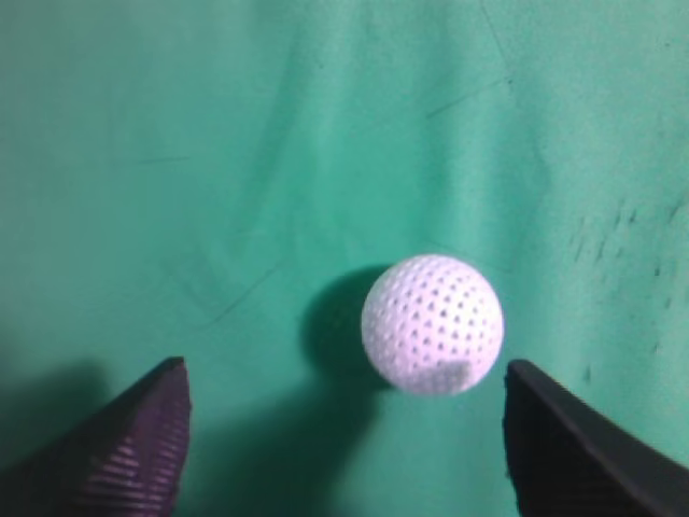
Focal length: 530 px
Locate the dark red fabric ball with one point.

I don't see the dark red fabric ball anywhere in the frame.

